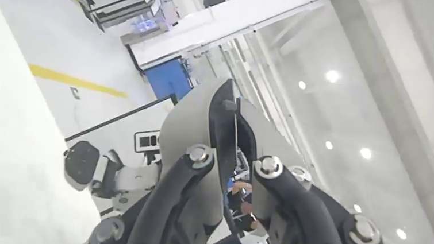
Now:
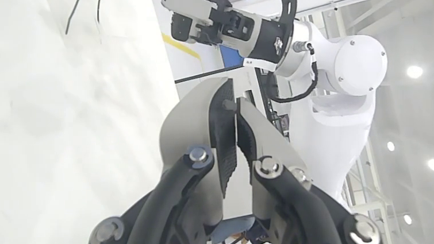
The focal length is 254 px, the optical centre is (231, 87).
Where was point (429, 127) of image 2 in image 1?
[352, 122]
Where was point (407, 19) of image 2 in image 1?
[315, 32]
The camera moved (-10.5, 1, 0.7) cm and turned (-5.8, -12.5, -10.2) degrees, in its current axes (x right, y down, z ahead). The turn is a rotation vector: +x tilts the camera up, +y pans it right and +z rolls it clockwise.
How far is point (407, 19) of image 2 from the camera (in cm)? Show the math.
Same point in image 1: (315, 32)
Lens distortion: small
With the camera's turn undone = (315, 32) rotated by (5.8, 12.5, 10.2) degrees = (398, 20)
Parallax in x = 398 - 407 = -9 px, too small to triangulate
Estimated depth ≈ 356.8 cm
